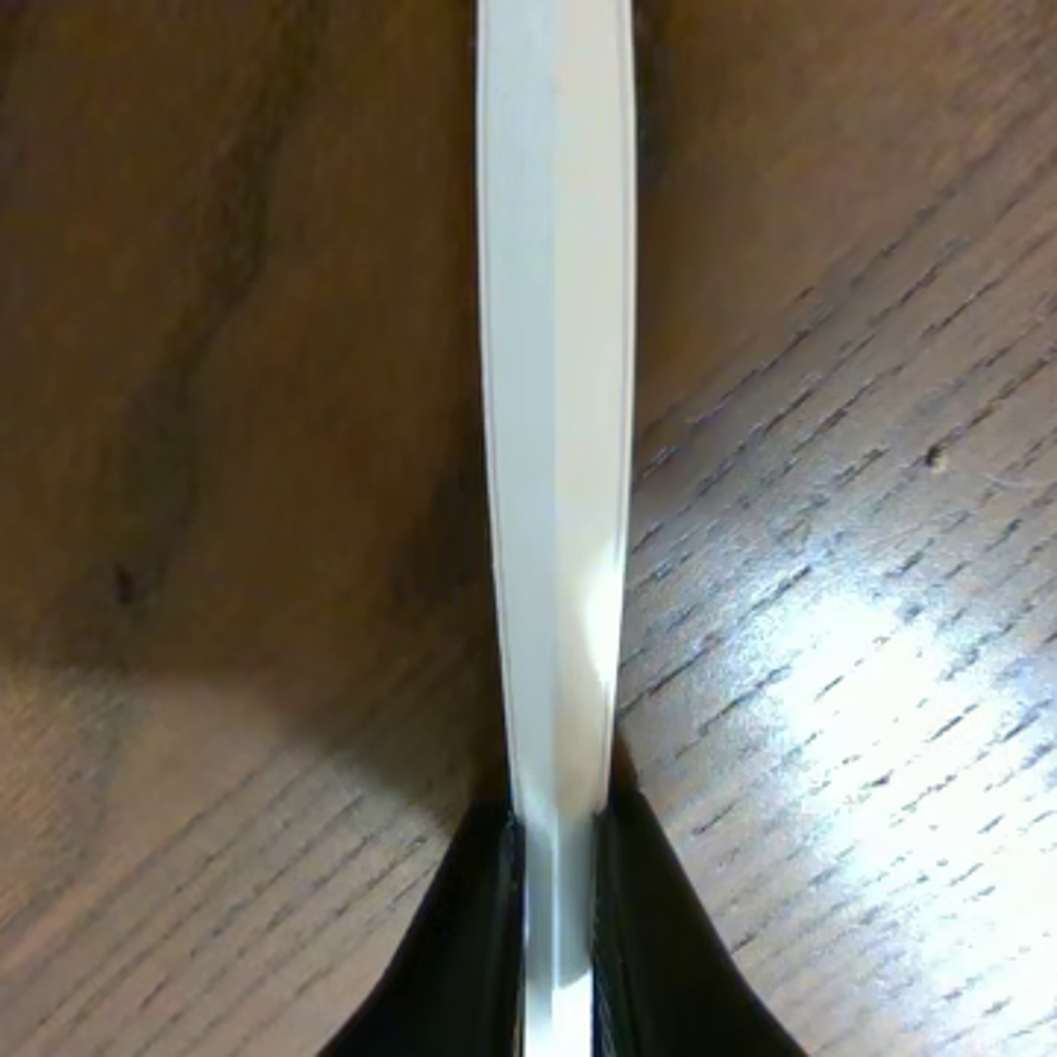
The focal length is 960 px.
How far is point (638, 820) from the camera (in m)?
0.085
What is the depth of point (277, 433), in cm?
7.9
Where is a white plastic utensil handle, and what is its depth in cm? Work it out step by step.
Pixel: (565, 494)
Edges: (494, 528), (623, 528)
Span in pixels = 623 − 494 = 129 px
Real span ≈ 1.1 cm
Distance from the camera = focal length × real span ÷ span in pixels = 960 × 1.1 ÷ 129 = 8.2 cm
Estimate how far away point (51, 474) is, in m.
0.080
